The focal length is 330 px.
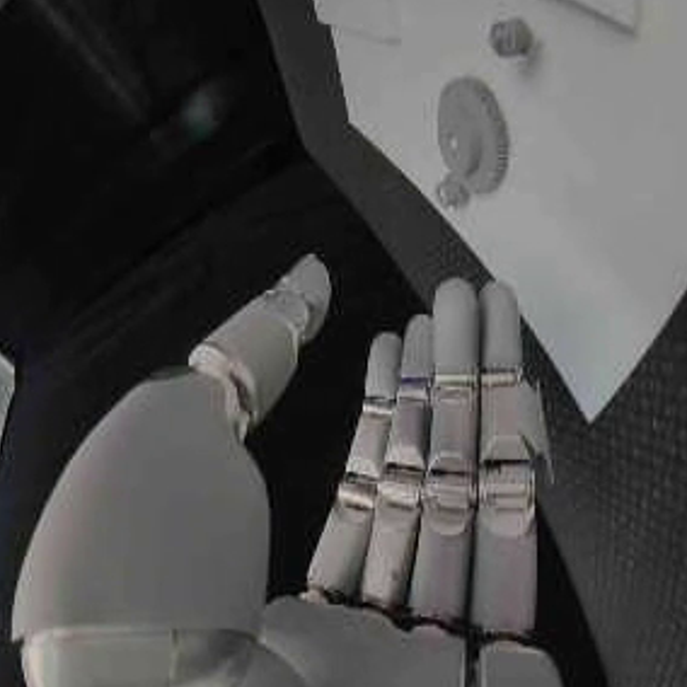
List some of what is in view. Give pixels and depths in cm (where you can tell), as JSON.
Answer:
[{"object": "gear", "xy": [475, 122], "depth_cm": 16.6}, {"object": "board", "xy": [673, 197]}]

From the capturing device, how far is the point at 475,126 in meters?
0.167

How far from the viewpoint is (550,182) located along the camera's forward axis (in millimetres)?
143

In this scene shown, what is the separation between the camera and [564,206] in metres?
0.140

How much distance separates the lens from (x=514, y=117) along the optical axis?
15.0 cm

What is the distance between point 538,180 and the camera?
151 mm

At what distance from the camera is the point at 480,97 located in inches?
6.26

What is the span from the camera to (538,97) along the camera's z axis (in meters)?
0.130

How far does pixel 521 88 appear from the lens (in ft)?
0.449
